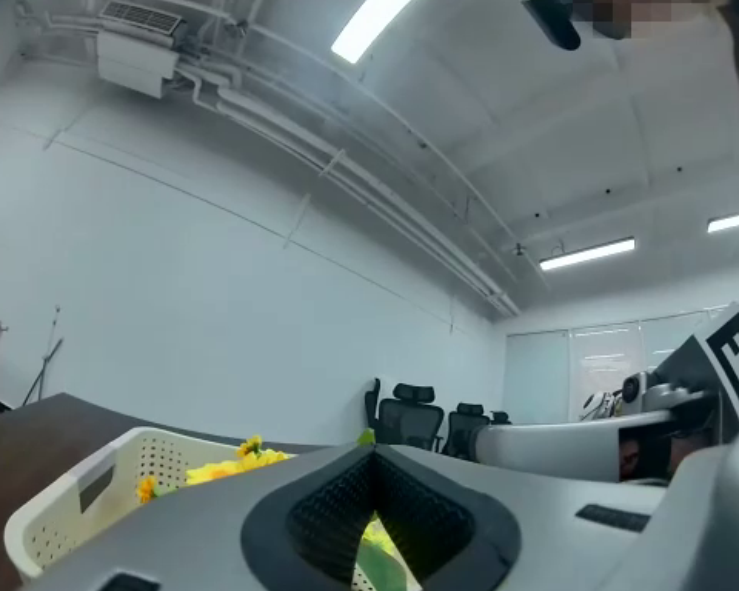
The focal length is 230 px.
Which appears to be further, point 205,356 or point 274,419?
point 274,419

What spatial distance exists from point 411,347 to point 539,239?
252.0 centimetres

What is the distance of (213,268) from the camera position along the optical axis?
1.590 m

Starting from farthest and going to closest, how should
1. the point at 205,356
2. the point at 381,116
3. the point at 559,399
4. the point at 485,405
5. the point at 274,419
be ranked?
the point at 485,405, the point at 559,399, the point at 381,116, the point at 274,419, the point at 205,356

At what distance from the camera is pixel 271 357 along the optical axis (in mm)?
1697

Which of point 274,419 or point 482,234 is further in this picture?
point 482,234

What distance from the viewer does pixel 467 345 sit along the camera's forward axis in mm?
3250

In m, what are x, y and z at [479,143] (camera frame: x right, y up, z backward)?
(1.222, 1.756, -2.300)

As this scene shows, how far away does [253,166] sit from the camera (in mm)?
1940

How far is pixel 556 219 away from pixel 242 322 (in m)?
3.887

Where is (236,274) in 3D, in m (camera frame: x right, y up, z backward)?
(-1.032, 0.179, -1.685)

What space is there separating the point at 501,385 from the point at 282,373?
3.362 metres

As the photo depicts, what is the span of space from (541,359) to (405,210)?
3013 millimetres

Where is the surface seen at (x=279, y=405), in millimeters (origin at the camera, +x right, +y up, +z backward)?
(-715, -850, -1630)

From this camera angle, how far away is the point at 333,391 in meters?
1.918

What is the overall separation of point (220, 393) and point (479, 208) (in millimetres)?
3673

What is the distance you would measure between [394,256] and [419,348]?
114.0 cm

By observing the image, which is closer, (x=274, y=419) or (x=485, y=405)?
(x=274, y=419)

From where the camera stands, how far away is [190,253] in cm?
150.6

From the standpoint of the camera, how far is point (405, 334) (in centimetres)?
256.8

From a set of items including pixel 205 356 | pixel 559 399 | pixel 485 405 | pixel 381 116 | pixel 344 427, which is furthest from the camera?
pixel 485 405

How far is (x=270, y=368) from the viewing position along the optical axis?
5.468 feet

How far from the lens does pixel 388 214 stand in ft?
7.573
